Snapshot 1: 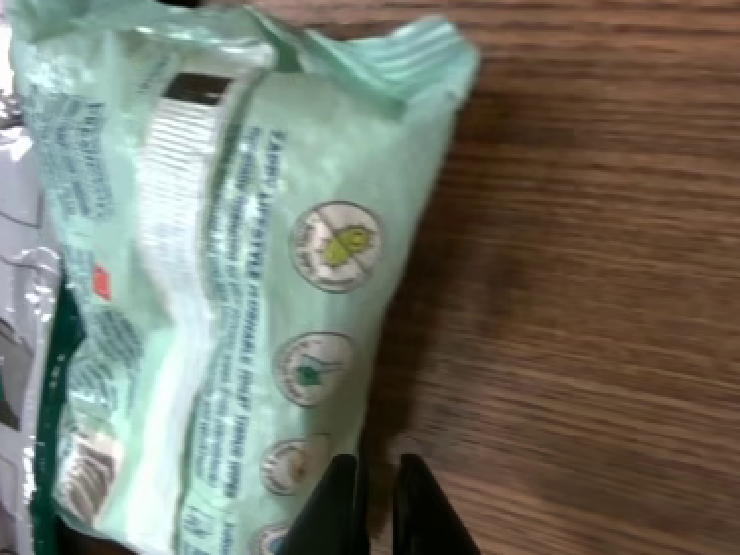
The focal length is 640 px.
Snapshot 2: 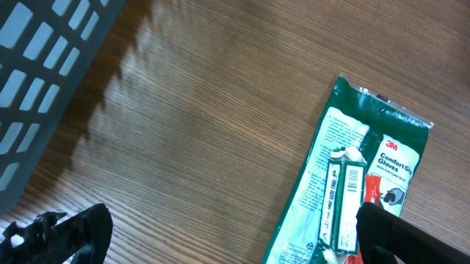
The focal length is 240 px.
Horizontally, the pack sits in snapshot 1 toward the left.
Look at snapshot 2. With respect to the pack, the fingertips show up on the left side of the frame.
